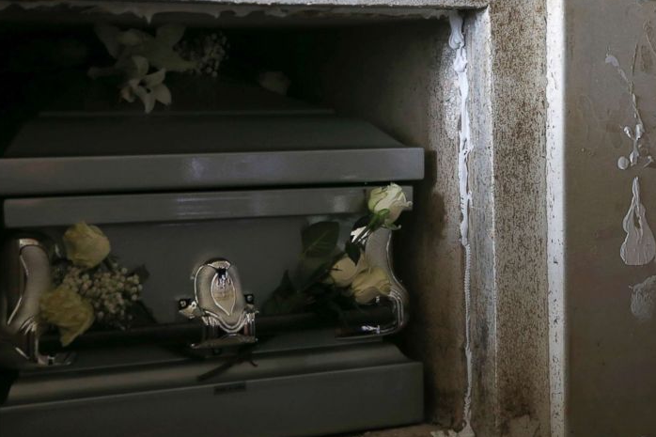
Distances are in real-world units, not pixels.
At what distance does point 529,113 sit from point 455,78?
15 centimetres

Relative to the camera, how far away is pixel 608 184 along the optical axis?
1.76 metres

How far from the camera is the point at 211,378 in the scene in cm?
172

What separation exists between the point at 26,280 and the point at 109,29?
1.64 ft

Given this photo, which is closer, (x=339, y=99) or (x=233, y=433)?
(x=233, y=433)

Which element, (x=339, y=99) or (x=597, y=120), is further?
(x=339, y=99)

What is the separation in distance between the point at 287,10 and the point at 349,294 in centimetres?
51

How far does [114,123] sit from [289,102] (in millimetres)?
364

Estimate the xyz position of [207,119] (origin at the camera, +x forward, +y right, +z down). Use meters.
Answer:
(1.85, -0.21, -0.17)

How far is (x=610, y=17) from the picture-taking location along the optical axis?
1.74 metres

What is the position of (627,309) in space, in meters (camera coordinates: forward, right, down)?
(1.78, 0.52, 0.16)

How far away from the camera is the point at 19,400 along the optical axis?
1.60 meters

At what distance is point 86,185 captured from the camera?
63.7 inches

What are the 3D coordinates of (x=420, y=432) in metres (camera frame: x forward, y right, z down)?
(1.82, 0.16, 0.38)

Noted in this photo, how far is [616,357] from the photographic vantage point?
5.84ft

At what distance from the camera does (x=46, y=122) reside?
1731 mm

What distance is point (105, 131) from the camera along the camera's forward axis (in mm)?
1737

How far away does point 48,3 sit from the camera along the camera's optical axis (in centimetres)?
147

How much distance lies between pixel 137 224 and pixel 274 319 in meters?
0.29

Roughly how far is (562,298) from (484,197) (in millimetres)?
213
